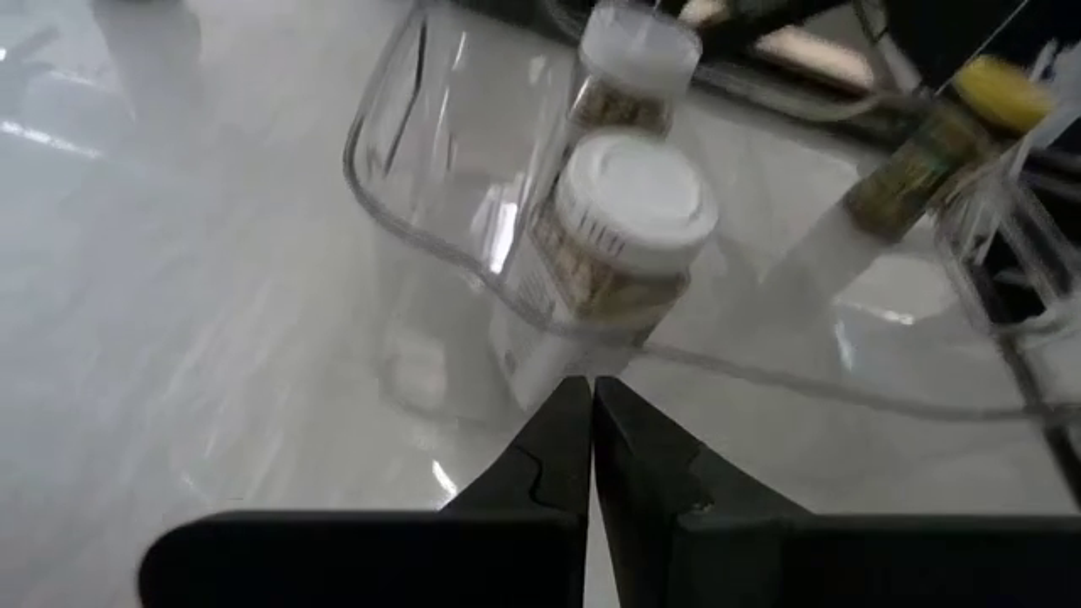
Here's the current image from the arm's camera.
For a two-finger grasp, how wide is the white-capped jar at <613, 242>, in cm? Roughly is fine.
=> 5 centimetres
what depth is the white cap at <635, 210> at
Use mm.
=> 142 millimetres
